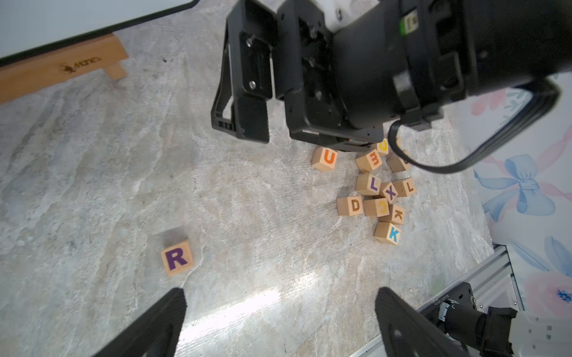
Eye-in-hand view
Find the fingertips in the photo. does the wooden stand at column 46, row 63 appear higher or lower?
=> Higher
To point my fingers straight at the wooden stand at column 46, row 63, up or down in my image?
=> up
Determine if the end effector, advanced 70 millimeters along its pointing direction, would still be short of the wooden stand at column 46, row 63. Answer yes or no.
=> Yes
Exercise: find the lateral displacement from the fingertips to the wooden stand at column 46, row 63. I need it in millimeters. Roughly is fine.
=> left 218
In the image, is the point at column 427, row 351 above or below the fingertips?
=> Below
